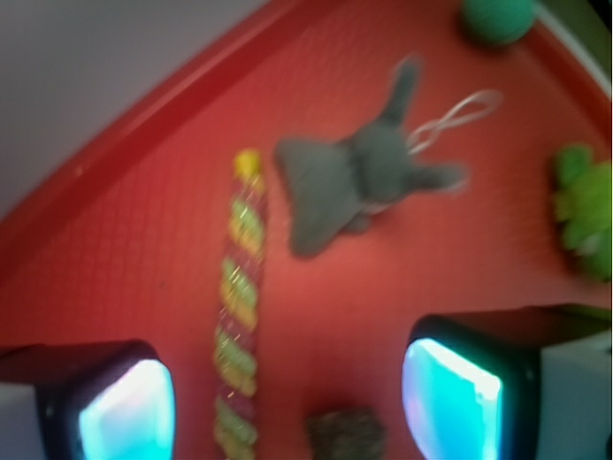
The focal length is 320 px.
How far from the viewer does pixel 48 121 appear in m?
0.131

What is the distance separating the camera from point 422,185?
4.71 inches

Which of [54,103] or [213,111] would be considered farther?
[213,111]

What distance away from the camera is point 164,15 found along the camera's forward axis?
5.19 inches

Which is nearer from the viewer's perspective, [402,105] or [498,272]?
[402,105]

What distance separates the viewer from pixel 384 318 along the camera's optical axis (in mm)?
156

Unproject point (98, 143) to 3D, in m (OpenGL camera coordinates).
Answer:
(-0.098, 0.046, -0.155)

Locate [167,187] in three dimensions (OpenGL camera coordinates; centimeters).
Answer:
(-6.4, 2.4, -16.2)

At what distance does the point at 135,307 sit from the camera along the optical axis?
15.6 centimetres

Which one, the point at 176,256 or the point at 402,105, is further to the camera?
the point at 176,256

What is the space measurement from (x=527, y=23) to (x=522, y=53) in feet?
0.074

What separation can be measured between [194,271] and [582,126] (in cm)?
23.7

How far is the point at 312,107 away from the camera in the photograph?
0.546 ft

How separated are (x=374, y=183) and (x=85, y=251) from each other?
0.479 ft

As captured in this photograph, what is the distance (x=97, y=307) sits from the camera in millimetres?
155

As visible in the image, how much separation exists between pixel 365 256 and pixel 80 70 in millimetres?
153

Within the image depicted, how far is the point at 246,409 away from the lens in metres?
0.141

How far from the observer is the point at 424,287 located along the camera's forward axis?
0.519 feet

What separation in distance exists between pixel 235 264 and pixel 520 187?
0.513ft

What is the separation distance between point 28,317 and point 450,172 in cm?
21.1

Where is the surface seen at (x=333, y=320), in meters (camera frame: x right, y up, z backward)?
(0.021, -0.042, -0.156)
